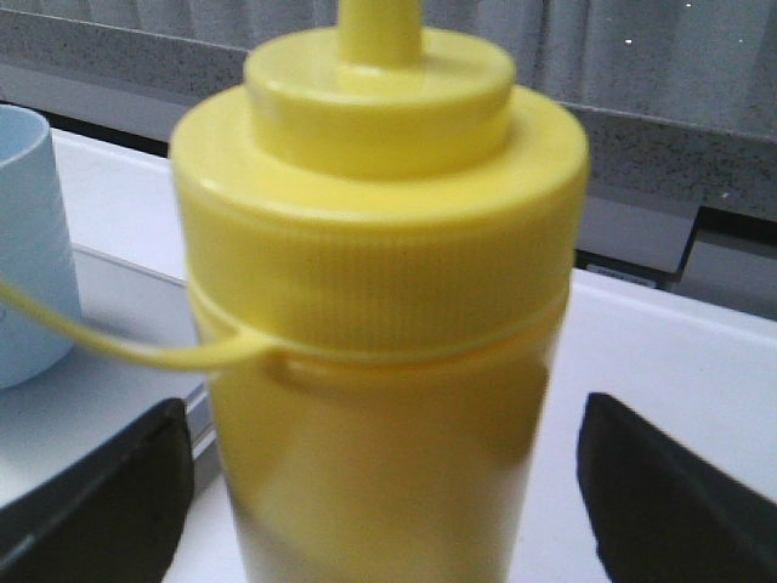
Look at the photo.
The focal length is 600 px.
The gripper-frame move from the fingertips to the bottle at pixel x=381, y=194 is 0.3 centimeters left, 5.5 centimeters up and 2.9 centimeters back.
To line the gripper up with the cup at pixel x=37, y=254, it needs to move 11.7 centimeters left.
Projected onto the approach axis, the distance from the fingertips to the cup at pixel x=37, y=254 comes to 8.8 centimeters.
Measured in the wrist cam image, the cup at pixel x=37, y=254's vertical distance from the end effector's aim line is 0.9 centimeters up.
